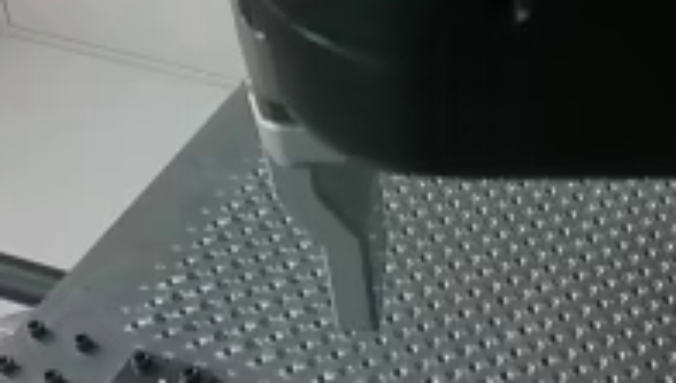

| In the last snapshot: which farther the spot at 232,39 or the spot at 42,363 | the spot at 232,39 |
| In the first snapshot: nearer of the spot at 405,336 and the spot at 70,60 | the spot at 405,336 |
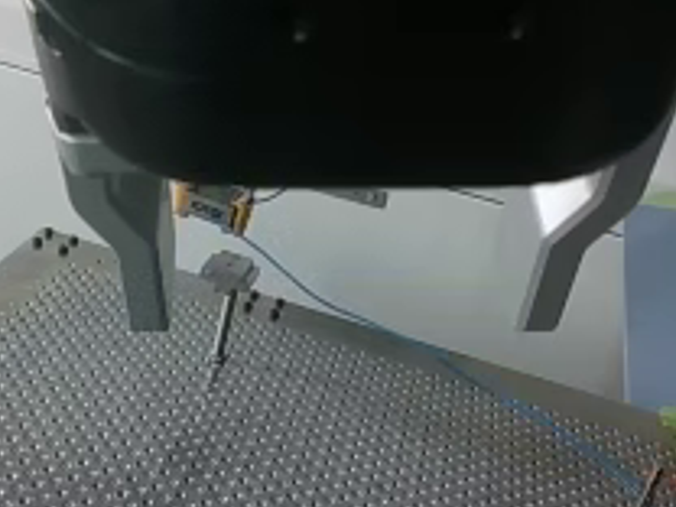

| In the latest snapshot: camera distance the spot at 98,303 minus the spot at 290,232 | -570 millimeters |
